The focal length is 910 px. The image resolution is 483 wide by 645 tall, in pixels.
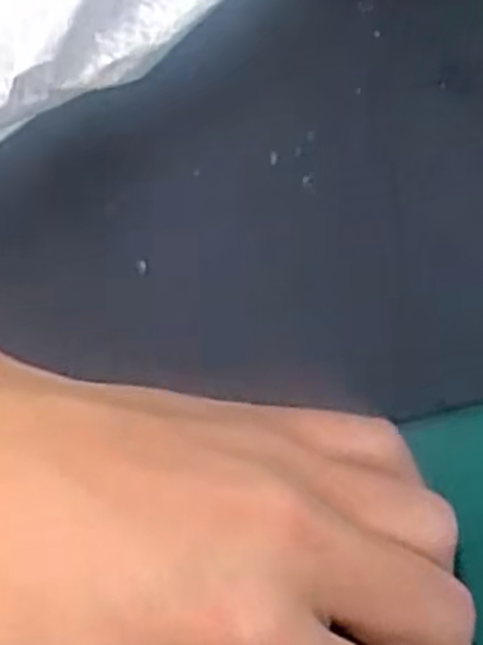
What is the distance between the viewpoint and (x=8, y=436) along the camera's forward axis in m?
0.197

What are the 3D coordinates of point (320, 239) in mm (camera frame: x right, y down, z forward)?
(23, -24, 265)

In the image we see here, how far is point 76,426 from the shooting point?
0.202 metres

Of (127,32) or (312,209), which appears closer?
(127,32)

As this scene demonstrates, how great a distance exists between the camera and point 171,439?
0.666 ft

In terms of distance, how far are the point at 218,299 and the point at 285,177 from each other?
4.1 centimetres

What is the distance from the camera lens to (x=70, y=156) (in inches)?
10.29

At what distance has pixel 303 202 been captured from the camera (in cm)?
26.5

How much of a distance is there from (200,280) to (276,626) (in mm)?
114

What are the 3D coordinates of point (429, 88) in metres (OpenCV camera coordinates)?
(0.056, -0.069, 0.266)

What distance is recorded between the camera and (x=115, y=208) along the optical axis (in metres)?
0.263

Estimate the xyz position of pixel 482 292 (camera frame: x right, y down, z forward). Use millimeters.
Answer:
(68, -8, 253)

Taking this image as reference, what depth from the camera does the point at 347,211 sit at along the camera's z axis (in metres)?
0.264

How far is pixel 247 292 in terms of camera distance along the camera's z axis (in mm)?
262

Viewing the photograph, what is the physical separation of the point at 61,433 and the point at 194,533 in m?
0.039

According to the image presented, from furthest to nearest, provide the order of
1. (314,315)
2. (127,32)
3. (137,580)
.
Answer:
(314,315)
(127,32)
(137,580)

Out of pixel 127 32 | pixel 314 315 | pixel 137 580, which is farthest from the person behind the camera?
pixel 314 315

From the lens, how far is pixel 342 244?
0.865 feet

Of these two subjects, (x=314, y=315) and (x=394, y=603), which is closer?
(x=394, y=603)

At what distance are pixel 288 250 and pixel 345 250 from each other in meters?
0.017

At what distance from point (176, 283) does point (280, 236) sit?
33 millimetres

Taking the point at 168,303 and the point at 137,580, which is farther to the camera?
the point at 168,303

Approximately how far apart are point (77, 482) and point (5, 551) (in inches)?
0.77
